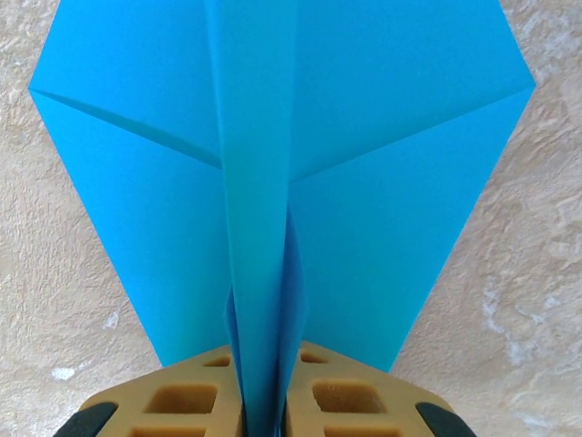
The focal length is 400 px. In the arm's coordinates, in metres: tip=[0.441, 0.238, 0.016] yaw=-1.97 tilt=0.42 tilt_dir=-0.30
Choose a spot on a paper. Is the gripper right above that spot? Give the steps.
Paper: pixel (312, 79)
Where the gripper would land: (266, 358)
Gap right in the picture ≈ 0.009 m
Gap up in the picture ≈ 0.060 m
Picture right, in the arm's axes = (cos(yaw), sin(yaw)) = (cos(-1.97), sin(-1.97)) = (-0.389, -0.921)
Picture up, in the arm's axes = (-sin(yaw), cos(yaw)) = (0.921, -0.389)
Move = gap right × picture right + gap up × picture up = 0.009 × (-0.389, -0.921) + 0.060 × (0.921, -0.389) = (0.052, -0.032) m
Target = tip + move = (0.441, 0.238) + (0.052, -0.032) = (0.493, 0.206) m
Distance to move = √(0.052² + (-0.032)²) = 0.061 m
Lined up (within 0.02 m)? 0.061 ≥ 0.02, so no
